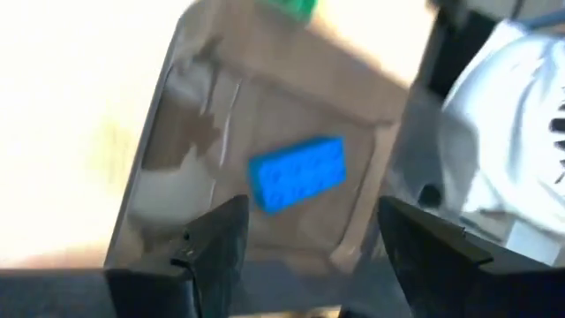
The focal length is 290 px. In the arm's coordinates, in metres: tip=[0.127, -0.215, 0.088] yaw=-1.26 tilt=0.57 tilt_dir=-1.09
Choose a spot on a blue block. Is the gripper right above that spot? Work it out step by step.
Blue block: at (297, 173)
Going straight down, the gripper lands at: (222, 159)
Error right in the picture ≈ 0.047 m
Error up in the picture ≈ -0.012 m
Picture right, in the arm's axes = (cos(yaw), sin(yaw)) = (cos(-1.26), sin(-1.26)) = (0.306, -0.952)
Picture up, in the arm's axes = (-sin(yaw), cos(yaw)) = (0.952, 0.306)
Move = error right · picture right + error up · picture up = 0.047 · (0.306, -0.952) + (-0.012) · (0.952, 0.306) = (0.003, -0.048) m
Target = tip + move = (0.127, -0.215) + (0.003, -0.048) = (0.130, -0.263) m
Distance to move = √(0.003² + (-0.048)²) = 0.048 m
Lined up (within 0.02 m)? 0.048 ≥ 0.02, so no
